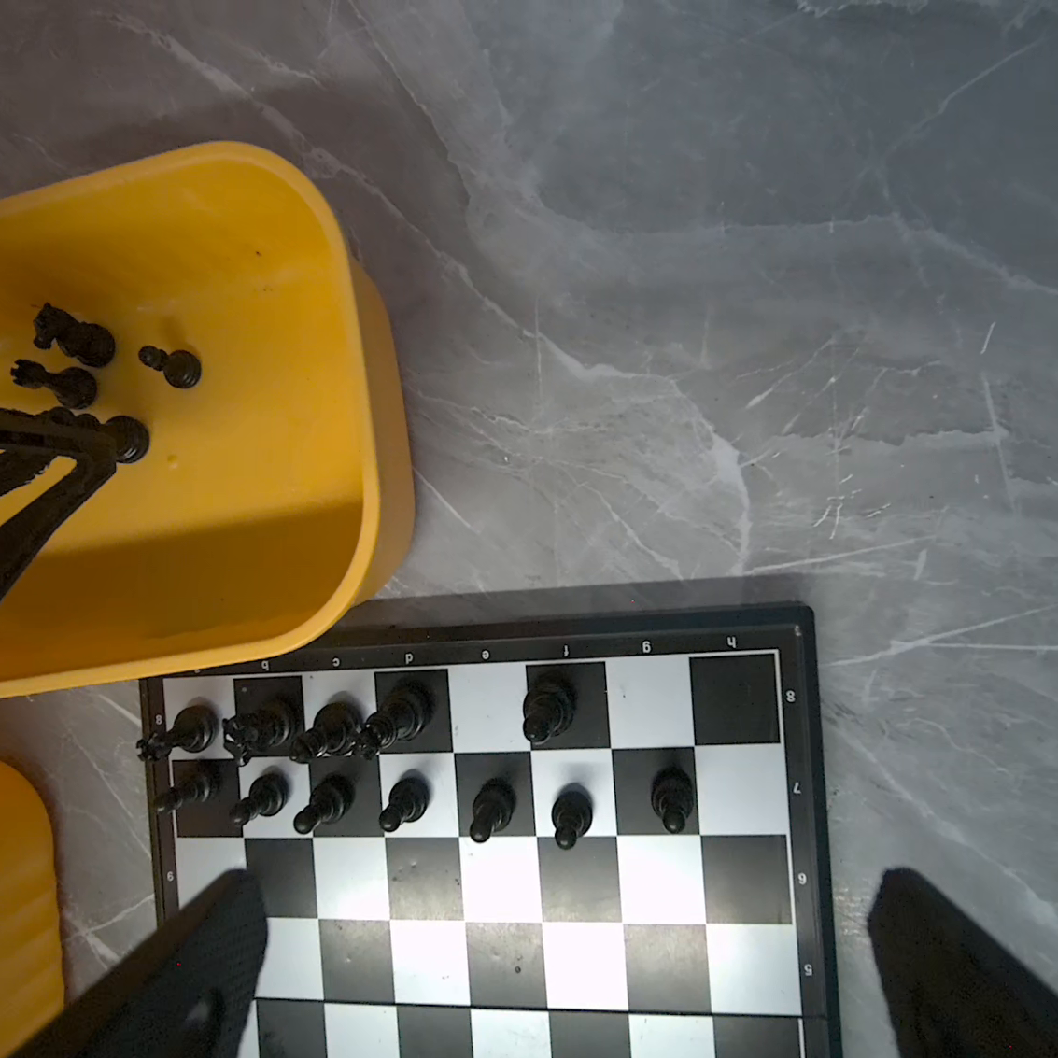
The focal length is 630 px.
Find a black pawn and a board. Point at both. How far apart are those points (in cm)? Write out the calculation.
Black pawn: at (328, 803), depth ≈ 25.1 cm
Board: at (508, 978), depth ≈ 25.0 cm
Difference in the image plane ≈ 9.7 cm
Depth difference = 25.1 − 25.0 = 0.1 cm
Distance = √(difference in the image plane² + depth difference²) = √(9.7² + 0.1²) = 9.7 cm
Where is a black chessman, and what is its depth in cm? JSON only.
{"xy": [190, 733], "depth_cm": 25.8}
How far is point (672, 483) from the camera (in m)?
0.256
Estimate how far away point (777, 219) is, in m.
0.250
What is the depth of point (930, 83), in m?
0.241
